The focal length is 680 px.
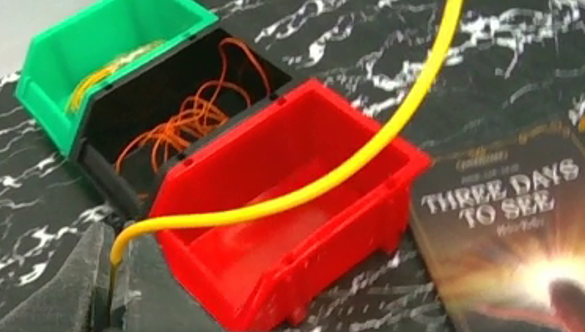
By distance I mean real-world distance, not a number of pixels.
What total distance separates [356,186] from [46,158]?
0.29 metres

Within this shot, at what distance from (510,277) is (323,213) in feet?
0.45

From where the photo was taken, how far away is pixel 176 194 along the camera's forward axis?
0.50 meters

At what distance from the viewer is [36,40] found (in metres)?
0.62

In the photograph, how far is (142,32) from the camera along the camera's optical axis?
0.70m

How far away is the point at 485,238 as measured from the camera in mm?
523

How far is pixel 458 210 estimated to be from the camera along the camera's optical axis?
0.54 m

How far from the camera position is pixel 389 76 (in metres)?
0.66

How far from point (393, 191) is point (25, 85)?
0.37 meters

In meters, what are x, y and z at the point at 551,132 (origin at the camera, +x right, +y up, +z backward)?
(0.195, 0.026, -0.576)

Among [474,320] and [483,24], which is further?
[483,24]

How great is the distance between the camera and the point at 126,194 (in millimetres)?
523

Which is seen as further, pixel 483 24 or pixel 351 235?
pixel 483 24

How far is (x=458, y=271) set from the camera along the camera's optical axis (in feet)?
1.66

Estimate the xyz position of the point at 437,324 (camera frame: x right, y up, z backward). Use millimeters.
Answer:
(94, -107, -490)

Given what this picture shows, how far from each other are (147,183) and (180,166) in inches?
4.03

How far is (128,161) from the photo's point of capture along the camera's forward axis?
1.972 ft

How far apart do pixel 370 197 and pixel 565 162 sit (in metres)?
0.18

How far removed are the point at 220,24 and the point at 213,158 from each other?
0.16 m

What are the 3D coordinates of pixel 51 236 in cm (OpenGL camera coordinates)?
(-20.7, -6.1, -56.0)
